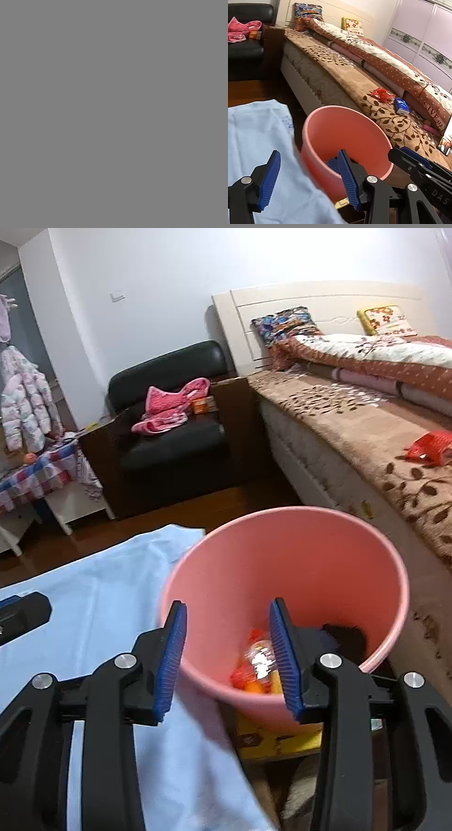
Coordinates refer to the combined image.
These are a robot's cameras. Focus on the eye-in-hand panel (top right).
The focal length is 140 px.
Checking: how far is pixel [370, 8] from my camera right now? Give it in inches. 79.0 inches
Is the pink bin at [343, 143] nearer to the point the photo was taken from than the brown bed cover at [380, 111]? Yes
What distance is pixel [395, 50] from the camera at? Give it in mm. 2657 millimetres
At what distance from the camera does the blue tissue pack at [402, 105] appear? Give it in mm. 538 millimetres
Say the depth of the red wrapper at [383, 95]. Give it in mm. 563 millimetres
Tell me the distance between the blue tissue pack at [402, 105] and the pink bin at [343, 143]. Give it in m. 0.293 metres
